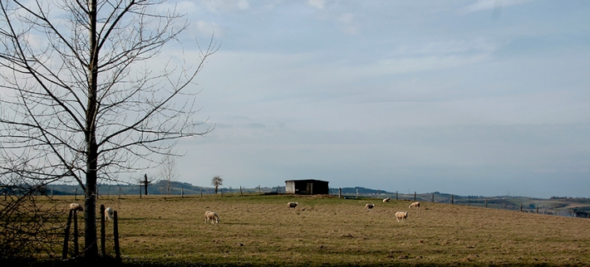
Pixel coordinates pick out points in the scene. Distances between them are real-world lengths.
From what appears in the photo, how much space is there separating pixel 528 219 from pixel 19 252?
45614 millimetres

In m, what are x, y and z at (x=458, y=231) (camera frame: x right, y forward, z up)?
(10.16, 29.02, -6.10)

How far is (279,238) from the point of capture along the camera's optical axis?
23.3 metres

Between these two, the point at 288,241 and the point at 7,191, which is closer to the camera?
the point at 7,191

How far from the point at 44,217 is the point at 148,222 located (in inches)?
836

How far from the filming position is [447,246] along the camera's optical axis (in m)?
21.8

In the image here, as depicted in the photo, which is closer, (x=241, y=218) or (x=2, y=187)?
(x=2, y=187)

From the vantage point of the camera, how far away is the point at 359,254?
1842cm

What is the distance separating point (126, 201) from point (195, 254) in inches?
1684

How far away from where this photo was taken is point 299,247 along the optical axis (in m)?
20.0

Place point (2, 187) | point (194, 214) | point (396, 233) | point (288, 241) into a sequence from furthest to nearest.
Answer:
1. point (194, 214)
2. point (396, 233)
3. point (288, 241)
4. point (2, 187)

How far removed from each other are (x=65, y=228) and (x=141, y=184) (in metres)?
2.42

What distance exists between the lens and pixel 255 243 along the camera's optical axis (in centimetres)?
2114

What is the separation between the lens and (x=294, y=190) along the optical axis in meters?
73.4

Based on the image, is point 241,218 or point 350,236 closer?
point 350,236

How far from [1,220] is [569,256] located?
2060 cm

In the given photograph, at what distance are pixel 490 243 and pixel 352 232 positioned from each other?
7.20m

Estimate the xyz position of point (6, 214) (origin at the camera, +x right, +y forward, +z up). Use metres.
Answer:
(-5.49, 8.88, -1.54)

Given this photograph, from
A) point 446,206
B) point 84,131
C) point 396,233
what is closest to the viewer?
point 84,131

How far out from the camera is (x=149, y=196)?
234ft

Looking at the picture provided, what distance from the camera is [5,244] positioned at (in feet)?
30.3

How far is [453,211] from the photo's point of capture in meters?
51.1

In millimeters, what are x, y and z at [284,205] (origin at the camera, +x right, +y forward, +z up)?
(-1148, 53094, -8129)
